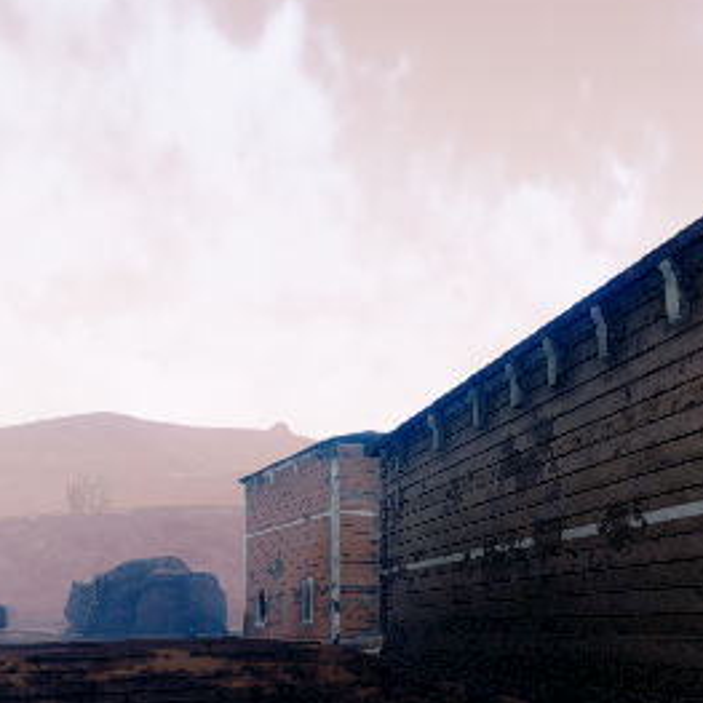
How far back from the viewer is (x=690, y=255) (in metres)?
6.79

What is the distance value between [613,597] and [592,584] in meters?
0.38

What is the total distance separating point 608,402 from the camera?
7.79 m

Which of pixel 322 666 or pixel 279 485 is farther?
pixel 279 485

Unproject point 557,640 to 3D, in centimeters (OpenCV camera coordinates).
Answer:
(210, 295, 815)

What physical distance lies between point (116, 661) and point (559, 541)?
4.39 m

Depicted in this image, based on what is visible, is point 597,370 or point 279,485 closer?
point 597,370

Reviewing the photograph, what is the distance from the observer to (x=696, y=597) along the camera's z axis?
6142 mm

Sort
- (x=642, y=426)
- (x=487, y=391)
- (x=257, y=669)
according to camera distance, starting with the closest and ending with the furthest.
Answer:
1. (x=257, y=669)
2. (x=642, y=426)
3. (x=487, y=391)

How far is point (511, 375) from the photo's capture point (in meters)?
9.61

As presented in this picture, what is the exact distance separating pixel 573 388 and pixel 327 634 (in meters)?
17.7

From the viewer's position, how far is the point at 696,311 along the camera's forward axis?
21.8 ft

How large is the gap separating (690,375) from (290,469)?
2269cm

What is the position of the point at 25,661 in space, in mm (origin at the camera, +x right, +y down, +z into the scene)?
(-2227, 2198, 6107)

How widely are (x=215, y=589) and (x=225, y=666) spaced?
5657 cm

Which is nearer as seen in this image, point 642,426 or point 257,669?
point 257,669

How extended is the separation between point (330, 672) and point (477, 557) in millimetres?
4533

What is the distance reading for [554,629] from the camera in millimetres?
8263

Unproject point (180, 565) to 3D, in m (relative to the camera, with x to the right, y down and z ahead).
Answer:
(-12.10, 15.97, 63.36)

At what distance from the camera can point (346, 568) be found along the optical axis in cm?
2435

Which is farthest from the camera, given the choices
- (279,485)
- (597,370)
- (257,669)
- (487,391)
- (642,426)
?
(279,485)

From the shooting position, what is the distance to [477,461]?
35.1 ft

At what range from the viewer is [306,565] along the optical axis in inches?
1031
